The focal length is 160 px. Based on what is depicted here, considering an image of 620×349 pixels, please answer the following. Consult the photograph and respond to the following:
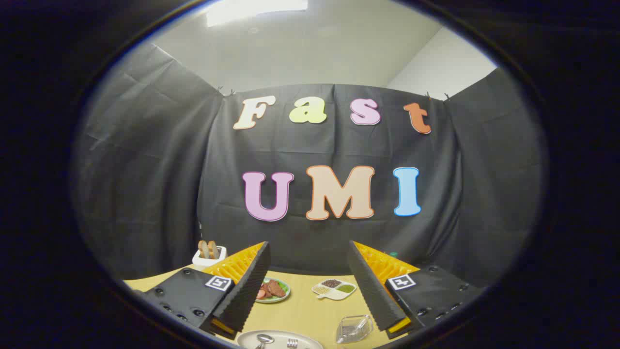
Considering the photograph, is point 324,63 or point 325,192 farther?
point 324,63

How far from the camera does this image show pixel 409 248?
663mm

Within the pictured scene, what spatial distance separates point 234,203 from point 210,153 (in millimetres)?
420

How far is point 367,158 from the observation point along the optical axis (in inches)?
30.60

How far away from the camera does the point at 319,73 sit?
1583mm

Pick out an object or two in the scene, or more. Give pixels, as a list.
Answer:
- light wooden table (310, 303)
- clear wire cutlery holder (354, 328)
- silver metal fork (292, 343)

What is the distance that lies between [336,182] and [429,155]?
596 mm

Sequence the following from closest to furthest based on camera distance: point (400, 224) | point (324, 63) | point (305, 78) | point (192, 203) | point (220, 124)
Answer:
point (400, 224) → point (192, 203) → point (220, 124) → point (324, 63) → point (305, 78)

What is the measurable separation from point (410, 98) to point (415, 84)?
703mm

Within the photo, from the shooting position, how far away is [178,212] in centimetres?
70.7

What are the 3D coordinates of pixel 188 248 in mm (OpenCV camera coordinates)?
(-823, 517, 707)

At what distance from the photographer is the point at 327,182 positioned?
0.776 meters

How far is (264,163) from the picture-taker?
83.3 cm

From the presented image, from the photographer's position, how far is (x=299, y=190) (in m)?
0.786

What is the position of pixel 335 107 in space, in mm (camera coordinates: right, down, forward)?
(136, -497, 840)

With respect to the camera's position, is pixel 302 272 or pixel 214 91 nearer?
pixel 302 272

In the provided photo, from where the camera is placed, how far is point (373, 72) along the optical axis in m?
1.513

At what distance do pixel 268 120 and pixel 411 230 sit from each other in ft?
3.546
